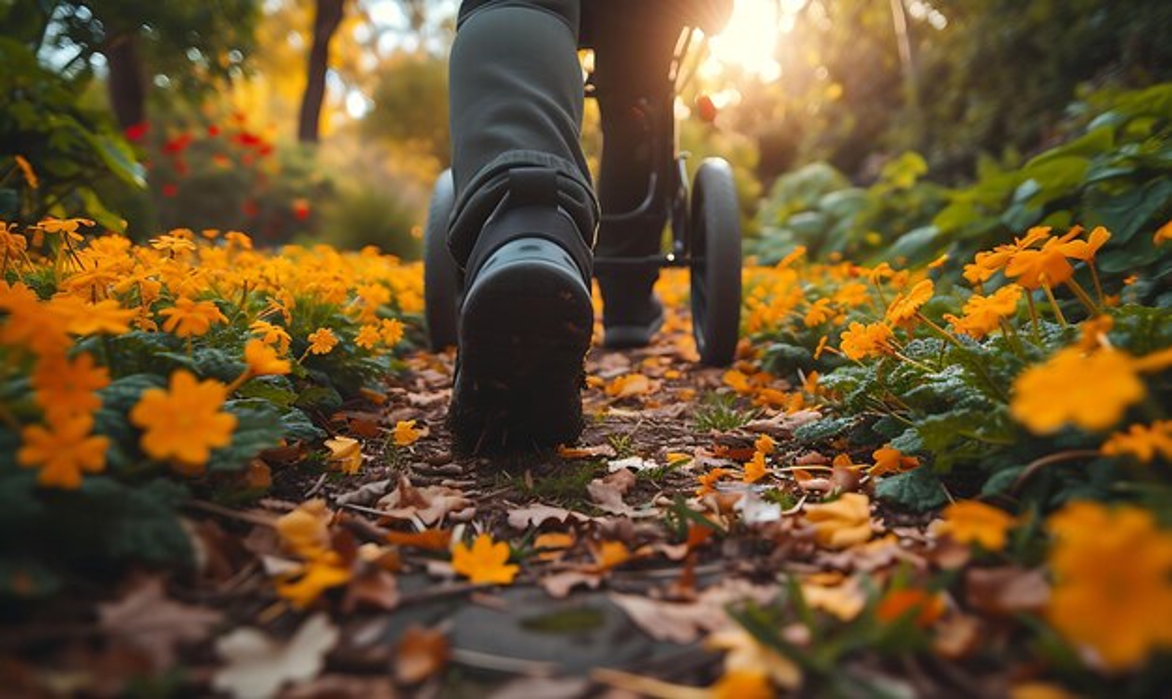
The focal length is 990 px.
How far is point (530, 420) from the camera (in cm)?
78.1
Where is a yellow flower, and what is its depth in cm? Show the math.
Pixel: (1075, 390)
Endpoints: (1010, 403), (1139, 379)
Size in the image = sqrt((1139 - 1010)**2 + (403 - 379)**2) = 131 px
Physical size ~ 5.8 cm
Distance = focal length * physical size / size in the image = 990 * 5.8 / 131 = 43.8 cm
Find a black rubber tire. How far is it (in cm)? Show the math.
Pixel: (716, 263)
Endpoints: (714, 158), (717, 366)
Size in the image = sqrt((717 - 714)**2 + (366 - 158)**2) = 208 px
Physical size ~ 25.2 cm
Distance = focal length * physical size / size in the image = 990 * 25.2 / 208 = 119.9 cm
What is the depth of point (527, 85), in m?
0.767
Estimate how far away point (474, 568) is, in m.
0.580
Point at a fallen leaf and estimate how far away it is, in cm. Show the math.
Pixel: (156, 621)
Endpoints: (98, 613), (208, 630)
Size in the image = sqrt((208 - 98)**2 + (630 - 613)**2) = 111 px
Physical size ~ 5.4 cm
Distance = focal length * physical size / size in the image = 990 * 5.4 / 111 = 48.2 cm
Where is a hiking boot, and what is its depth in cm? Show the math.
Pixel: (523, 334)
Endpoints: (508, 448), (540, 207)
Size in the image = sqrt((540 - 508)**2 + (448 - 207)**2) = 243 px
Physical size ~ 17.6 cm
Distance = focal length * physical size / size in the image = 990 * 17.6 / 243 = 71.7 cm
